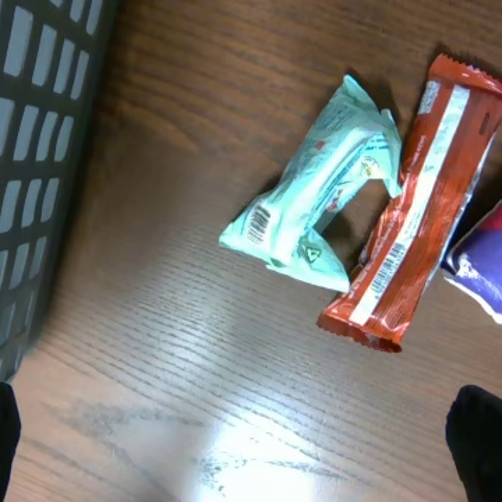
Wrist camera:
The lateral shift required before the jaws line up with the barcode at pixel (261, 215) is 0.018 meters right.
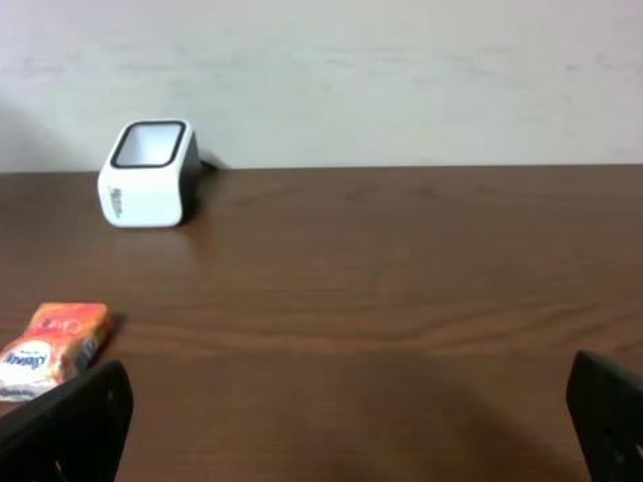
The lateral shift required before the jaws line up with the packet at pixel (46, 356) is 0.191 meters left.
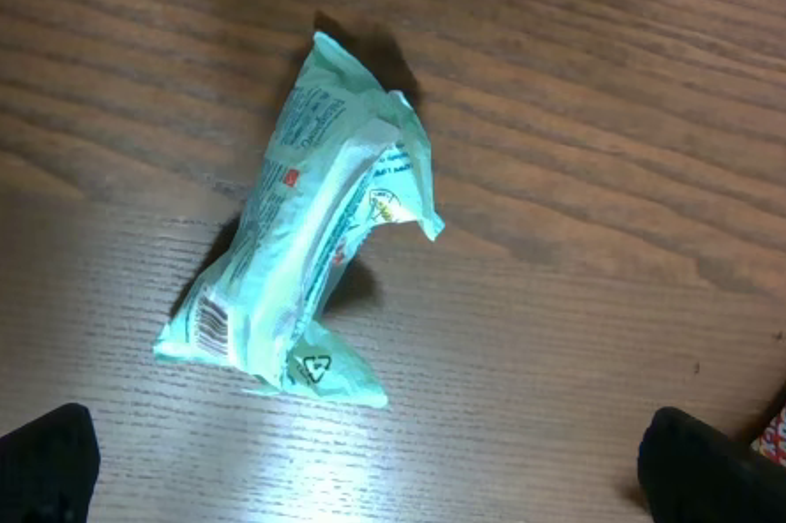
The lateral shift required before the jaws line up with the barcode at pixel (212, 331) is 0.048 meters left.
